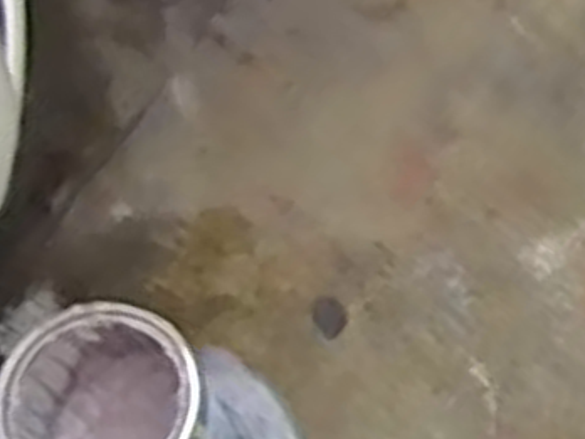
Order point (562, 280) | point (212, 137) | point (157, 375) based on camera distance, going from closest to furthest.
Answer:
point (157, 375) → point (562, 280) → point (212, 137)

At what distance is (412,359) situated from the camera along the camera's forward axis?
1.679 metres

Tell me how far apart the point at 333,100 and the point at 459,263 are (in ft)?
1.148

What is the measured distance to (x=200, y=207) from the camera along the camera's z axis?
1.832 m

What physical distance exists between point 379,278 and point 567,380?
1.018 feet

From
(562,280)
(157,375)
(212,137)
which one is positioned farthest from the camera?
(212,137)

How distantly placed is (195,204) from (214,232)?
0.057 m

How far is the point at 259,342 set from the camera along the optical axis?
1.722 m

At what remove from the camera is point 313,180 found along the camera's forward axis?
1.845m

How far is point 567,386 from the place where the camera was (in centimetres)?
165.4

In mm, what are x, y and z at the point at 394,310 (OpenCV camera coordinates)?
(146, 130, 1722)

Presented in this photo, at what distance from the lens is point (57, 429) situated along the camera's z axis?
1161 mm

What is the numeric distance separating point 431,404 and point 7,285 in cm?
62.5

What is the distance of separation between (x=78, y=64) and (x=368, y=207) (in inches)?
20.88

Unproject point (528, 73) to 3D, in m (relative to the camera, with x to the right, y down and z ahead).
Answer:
(0.372, -0.232, 1.889)

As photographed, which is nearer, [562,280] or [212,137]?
[562,280]

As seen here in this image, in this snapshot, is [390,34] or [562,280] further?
[390,34]

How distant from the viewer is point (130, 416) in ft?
3.860

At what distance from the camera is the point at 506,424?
1646 millimetres

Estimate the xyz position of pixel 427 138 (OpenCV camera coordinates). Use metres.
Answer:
(0.209, -0.125, 1.858)

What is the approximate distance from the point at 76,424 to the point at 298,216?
716 millimetres

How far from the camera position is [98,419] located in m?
1.173
